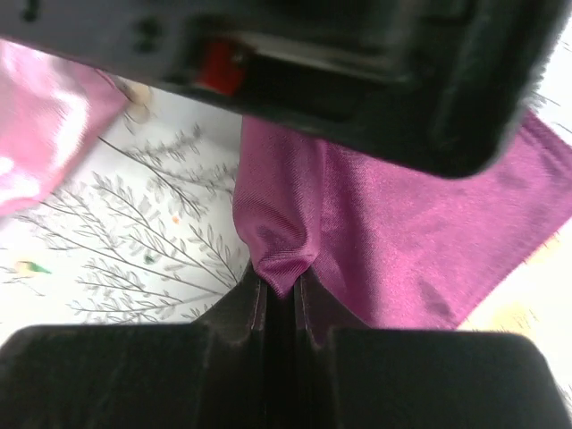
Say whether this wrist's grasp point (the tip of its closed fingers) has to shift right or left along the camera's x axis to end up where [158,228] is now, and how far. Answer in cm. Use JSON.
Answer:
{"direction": "left", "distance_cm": 5.4}

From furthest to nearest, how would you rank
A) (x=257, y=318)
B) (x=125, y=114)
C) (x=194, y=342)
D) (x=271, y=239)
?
1. (x=125, y=114)
2. (x=271, y=239)
3. (x=257, y=318)
4. (x=194, y=342)

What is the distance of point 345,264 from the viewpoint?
15.4 centimetres

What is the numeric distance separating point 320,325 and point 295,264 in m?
0.039

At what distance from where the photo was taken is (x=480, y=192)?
152 mm

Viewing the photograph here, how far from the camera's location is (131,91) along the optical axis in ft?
0.456

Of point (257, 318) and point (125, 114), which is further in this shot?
point (125, 114)

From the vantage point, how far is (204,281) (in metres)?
0.156

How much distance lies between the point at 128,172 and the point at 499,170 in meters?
0.158

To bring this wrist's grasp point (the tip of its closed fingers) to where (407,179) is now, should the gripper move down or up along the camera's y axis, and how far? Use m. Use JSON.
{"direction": "up", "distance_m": 0.036}

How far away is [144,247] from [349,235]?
0.089 metres

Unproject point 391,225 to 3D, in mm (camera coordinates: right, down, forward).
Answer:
(45, 3, 151)

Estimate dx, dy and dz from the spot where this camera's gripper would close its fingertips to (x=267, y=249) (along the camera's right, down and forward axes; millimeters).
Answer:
(-5, -9, -35)

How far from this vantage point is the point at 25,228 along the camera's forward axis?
5.90 inches

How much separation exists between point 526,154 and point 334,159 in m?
0.083

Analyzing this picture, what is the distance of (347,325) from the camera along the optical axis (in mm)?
80

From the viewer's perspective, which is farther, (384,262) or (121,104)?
(384,262)

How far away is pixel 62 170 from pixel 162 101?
0.152 ft

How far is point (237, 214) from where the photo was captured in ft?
0.395

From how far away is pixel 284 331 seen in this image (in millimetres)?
100

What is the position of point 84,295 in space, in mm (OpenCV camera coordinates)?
(-91, 35, 157)

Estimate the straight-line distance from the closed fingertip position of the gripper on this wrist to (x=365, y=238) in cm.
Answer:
3.7

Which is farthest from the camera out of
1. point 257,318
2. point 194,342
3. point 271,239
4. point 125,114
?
point 125,114

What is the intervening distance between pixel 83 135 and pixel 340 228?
0.106 metres

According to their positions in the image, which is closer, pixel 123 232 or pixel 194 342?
pixel 194 342

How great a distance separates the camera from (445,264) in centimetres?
15.8

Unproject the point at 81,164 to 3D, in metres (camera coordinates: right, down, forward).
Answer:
(-0.085, -0.023, 0.145)
